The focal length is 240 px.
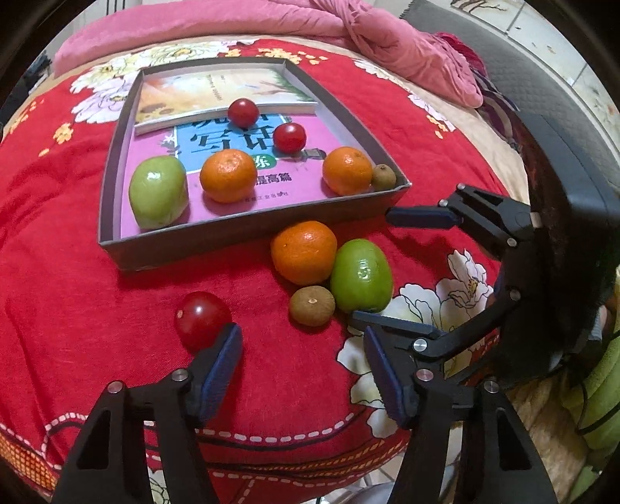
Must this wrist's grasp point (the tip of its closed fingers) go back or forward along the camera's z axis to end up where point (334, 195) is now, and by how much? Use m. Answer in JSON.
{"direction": "forward", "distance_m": 0.056}

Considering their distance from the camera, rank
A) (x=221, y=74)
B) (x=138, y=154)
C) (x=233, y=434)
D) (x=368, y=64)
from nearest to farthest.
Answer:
(x=233, y=434), (x=138, y=154), (x=221, y=74), (x=368, y=64)

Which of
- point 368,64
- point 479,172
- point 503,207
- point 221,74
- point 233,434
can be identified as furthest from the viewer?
point 368,64

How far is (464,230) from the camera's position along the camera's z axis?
0.145m

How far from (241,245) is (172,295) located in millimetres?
55

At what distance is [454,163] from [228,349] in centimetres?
37.9

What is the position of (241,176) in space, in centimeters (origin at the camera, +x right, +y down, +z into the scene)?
(-4.0, -5.6, 13.9)

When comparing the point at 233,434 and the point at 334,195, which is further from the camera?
the point at 334,195

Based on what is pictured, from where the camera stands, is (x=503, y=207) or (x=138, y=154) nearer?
(x=503, y=207)

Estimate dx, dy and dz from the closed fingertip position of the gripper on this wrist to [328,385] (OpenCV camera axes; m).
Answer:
(0.014, 0.038, 0.002)

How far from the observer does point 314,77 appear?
0.960ft

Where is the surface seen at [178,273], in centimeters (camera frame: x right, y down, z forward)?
(-7.8, 0.5, 13.2)

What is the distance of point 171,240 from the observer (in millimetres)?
113

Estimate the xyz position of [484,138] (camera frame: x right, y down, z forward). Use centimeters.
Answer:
(52.3, -37.2, 47.6)

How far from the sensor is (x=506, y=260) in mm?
106

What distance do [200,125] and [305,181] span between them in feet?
0.397

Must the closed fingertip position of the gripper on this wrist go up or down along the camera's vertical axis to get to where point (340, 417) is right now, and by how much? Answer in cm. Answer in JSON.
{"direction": "down", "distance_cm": 6.0}

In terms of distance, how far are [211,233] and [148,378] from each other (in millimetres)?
92

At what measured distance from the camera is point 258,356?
12.9 cm

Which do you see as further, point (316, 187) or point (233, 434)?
point (316, 187)

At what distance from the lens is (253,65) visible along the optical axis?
0.844ft

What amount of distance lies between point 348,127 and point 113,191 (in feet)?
0.740

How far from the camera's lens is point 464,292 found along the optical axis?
18.4cm

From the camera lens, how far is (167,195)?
115mm

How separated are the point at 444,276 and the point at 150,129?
30.5 cm

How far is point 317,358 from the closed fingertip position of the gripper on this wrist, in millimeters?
24

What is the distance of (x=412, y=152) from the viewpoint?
27.0 cm
